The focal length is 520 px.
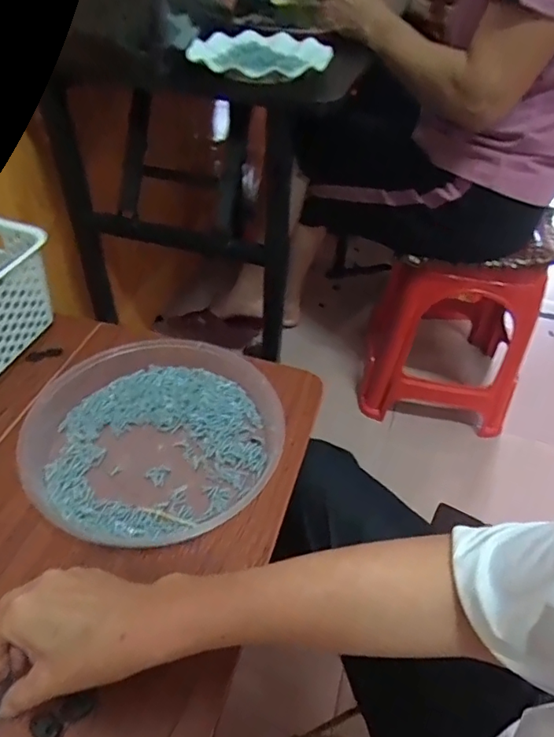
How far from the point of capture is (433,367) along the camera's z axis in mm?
1379

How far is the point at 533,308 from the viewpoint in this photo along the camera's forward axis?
3.352ft

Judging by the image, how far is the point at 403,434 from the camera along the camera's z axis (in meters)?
1.248

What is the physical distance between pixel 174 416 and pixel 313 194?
0.713 meters

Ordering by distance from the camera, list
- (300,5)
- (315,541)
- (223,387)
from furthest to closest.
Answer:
(300,5), (223,387), (315,541)

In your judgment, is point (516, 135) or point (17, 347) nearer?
point (17, 347)

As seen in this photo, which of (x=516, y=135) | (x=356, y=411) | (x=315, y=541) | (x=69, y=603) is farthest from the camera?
(x=356, y=411)

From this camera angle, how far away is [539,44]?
0.716 meters

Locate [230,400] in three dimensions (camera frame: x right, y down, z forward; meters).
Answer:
(-0.049, 0.033, 0.547)

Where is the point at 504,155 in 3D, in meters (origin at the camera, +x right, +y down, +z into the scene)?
(0.352, -0.330, 0.811)

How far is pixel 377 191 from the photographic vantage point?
3.069 feet

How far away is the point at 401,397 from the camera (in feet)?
3.921

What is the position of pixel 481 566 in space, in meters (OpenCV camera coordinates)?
(0.123, 0.119, 0.314)

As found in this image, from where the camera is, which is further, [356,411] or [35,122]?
[356,411]

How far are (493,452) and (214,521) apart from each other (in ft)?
3.139

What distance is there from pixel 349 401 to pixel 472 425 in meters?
0.302

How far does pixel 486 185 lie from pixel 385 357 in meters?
0.455

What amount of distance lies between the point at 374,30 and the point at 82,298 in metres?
0.699

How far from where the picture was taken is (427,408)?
50.08 inches

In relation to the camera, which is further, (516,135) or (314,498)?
(516,135)

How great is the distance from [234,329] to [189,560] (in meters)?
0.945

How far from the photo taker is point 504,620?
0.294 meters

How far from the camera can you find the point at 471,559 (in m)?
0.322
